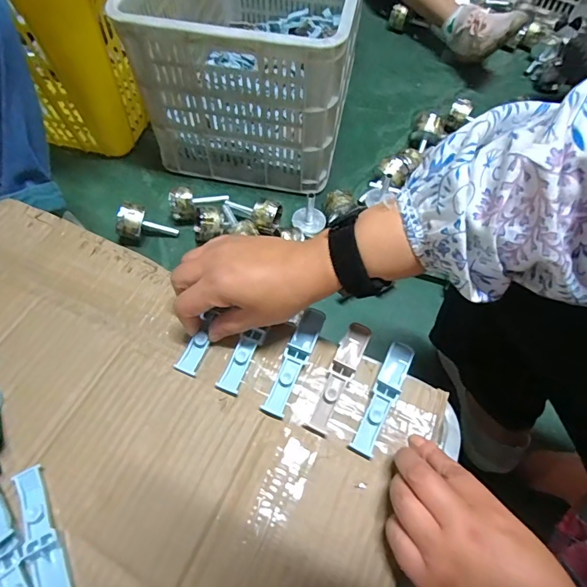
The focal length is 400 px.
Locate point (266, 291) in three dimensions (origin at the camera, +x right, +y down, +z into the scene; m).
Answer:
(-0.020, -0.002, 0.300)

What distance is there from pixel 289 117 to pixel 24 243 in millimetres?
454

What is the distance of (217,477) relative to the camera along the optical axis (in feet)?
1.00

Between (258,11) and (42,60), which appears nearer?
(42,60)

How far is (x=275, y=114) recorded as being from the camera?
69.0cm

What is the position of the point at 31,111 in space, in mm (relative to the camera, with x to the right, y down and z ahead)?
(-338, -235, 523)

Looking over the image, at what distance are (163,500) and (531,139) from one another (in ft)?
1.12

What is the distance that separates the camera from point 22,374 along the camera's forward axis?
335mm

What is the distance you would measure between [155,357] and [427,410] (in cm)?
23.6

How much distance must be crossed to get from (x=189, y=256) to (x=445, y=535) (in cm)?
27.2

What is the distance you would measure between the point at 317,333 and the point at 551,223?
0.20m

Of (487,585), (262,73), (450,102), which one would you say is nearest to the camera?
(487,585)

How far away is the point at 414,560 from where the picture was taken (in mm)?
254

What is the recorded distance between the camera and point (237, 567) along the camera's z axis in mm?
278

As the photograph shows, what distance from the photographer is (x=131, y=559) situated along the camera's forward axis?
28.0 cm

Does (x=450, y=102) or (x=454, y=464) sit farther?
(x=450, y=102)

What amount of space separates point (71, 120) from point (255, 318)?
71.8 cm

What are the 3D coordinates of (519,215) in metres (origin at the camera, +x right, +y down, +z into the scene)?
(0.135, -0.047, 0.241)

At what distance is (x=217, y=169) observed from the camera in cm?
82.7

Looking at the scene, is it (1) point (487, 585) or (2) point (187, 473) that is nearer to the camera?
(1) point (487, 585)

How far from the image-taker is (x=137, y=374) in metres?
0.34

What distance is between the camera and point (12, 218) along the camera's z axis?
1.351 ft

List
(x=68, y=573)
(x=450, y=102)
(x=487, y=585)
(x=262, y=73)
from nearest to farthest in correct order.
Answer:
(x=487, y=585) < (x=68, y=573) < (x=262, y=73) < (x=450, y=102)
